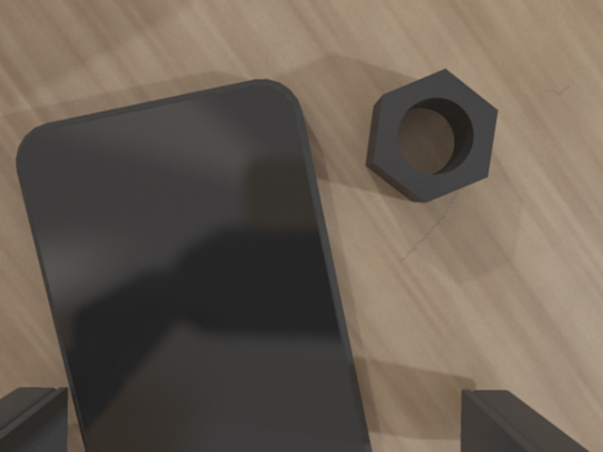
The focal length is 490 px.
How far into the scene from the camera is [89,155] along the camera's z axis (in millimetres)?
113

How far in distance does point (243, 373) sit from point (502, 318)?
0.217 ft

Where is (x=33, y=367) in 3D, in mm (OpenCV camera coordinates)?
(-68, 36, 125)

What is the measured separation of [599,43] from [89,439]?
0.513ft

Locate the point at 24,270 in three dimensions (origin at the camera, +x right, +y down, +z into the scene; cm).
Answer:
(-6.9, 1.1, 12.3)

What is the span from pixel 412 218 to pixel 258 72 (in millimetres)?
52

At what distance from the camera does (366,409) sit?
12.6 centimetres

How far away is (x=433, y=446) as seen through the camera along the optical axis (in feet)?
0.415

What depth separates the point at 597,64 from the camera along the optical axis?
12.0 centimetres

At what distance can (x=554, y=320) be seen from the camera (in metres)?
0.125

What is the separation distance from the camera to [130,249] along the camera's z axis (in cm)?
11.4

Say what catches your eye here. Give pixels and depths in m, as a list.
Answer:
- nut (463,121): 0.112 m
- phone (193,276): 0.115 m

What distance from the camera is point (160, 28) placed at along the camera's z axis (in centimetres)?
11.9

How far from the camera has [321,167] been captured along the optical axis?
122 millimetres
